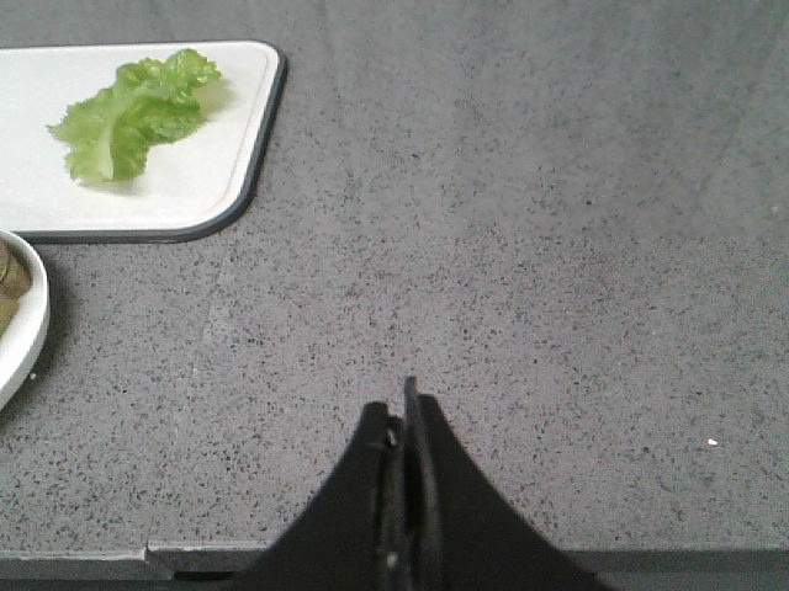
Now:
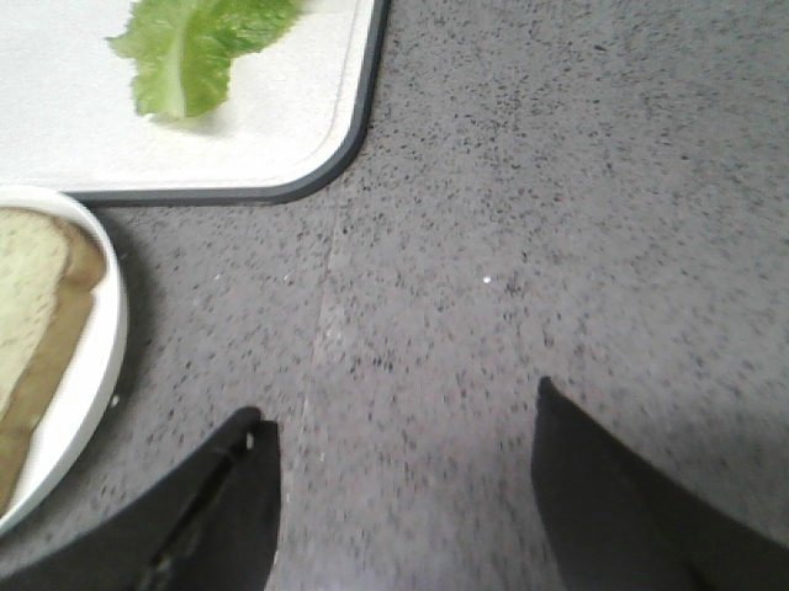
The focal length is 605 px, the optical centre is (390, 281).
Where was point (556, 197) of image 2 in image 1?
[383, 240]
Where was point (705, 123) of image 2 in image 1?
[475, 200]
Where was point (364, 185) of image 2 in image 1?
[248, 231]
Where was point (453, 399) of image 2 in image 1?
[305, 360]
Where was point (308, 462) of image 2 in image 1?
[194, 406]
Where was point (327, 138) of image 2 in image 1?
[222, 199]
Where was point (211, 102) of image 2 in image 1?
[131, 173]
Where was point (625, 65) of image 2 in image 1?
[430, 166]
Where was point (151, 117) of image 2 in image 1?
[79, 182]
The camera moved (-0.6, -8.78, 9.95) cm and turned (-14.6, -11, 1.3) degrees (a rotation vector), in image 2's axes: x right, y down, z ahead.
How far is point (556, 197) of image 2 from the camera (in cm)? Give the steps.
Match in image 1: (383, 240)
Lens distortion: small
Without the rotation = (383, 240) rotated by (14.6, 11, -1.3) degrees = (501, 75)
Disparity in y = 75 - 197 = -122 px
Pixels from centre = 75 - 281 = -206 px
Depth = (focal length * move down - pixels from centre * move ahead) / disparity = (605 * (-8.78) - (-206) * 9.95) / (-122) = (-5311.9 - (-2049.7)) / (-122) = -3262.2 / (-122) = 26.7 cm
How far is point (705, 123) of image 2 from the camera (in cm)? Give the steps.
Match in image 1: (475, 200)
Lens distortion: small
Without the rotation = (475, 200) rotated by (14.6, 11, -1.3) degrees = (606, 21)
Disparity in y = 21 - 123 = -102 px
Pixels from centre = 21 - 281 = -260 px
Depth = (focal length * move down - pixels from centre * move ahead) / disparity = (605 * (-8.78) - (-260) * 9.95) / (-102) = (-5311.9 - (-2587)) / (-102) = -2724.9 / (-102) = 26.7 cm
